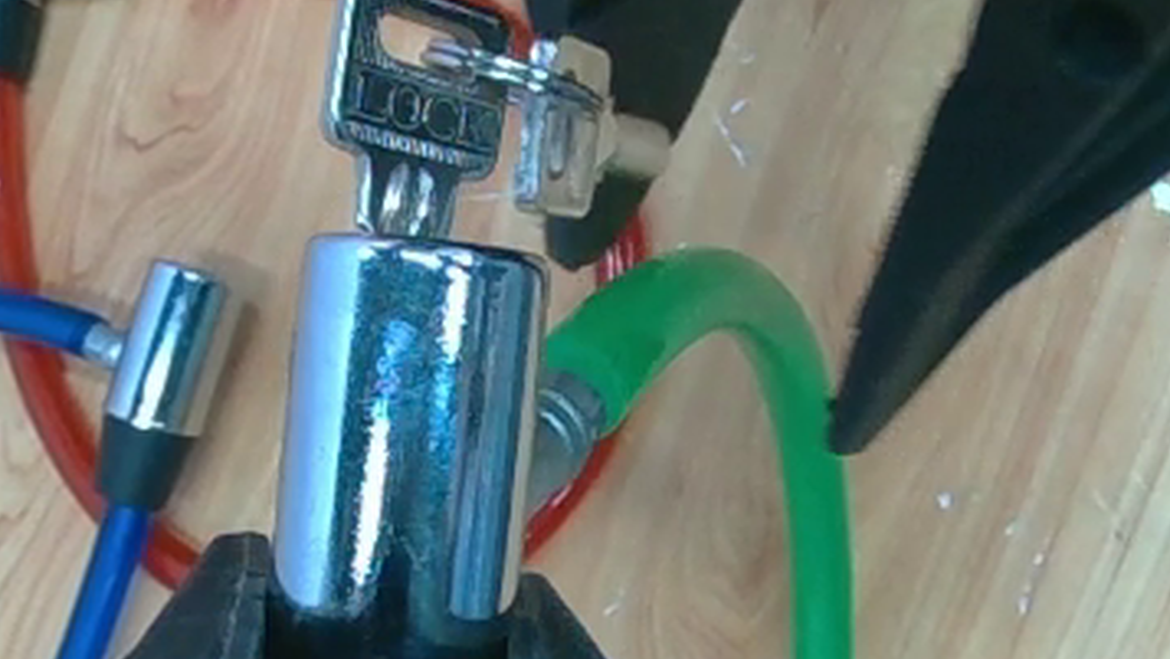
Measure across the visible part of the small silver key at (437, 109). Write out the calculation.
Physical span ≈ 1.6 cm
Opposite edges: (328, 97), (507, 117)
Apparent span = √((507 - 328)² + (117 - 97)²) = 180 px
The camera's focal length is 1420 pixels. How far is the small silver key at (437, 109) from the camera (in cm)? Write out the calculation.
Distance = focal length × physical span / apparent span = 1420 × 1.6 / 180 = 12.6 cm
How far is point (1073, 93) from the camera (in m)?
0.130
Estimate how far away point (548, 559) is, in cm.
32.9
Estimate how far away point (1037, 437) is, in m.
0.290
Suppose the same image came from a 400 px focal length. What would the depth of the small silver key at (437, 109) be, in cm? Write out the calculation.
Distance = focal length × physical span / apparent span = 400 × 1.6 / 180 = 3.6 cm
